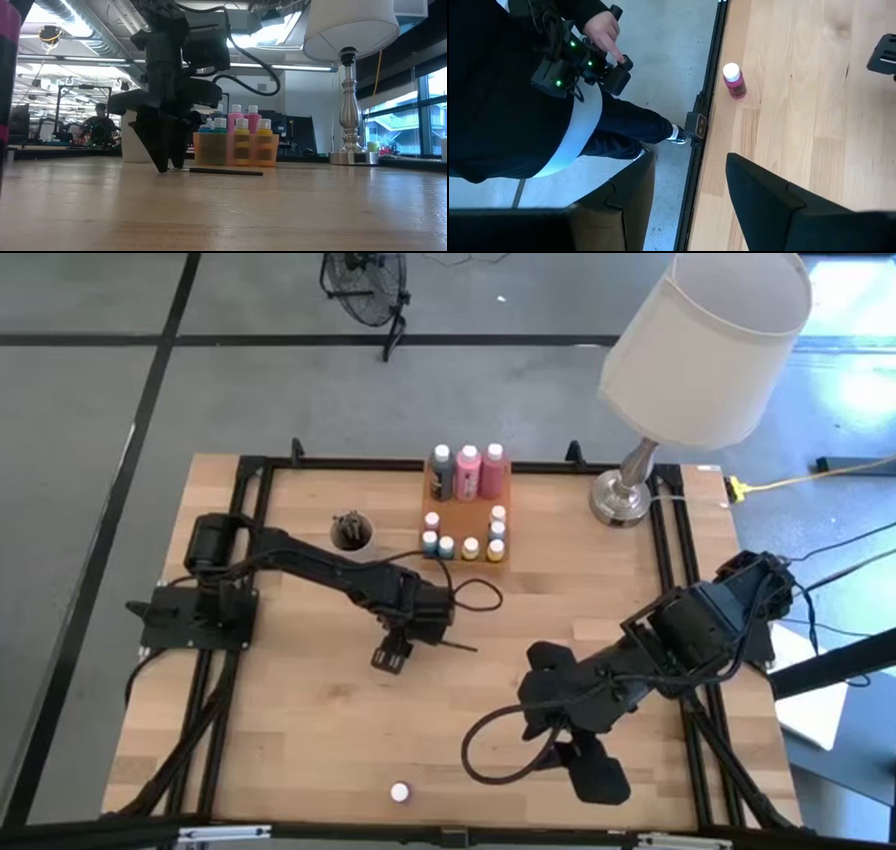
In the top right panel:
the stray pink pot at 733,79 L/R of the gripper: right
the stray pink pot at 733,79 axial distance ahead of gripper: 30cm
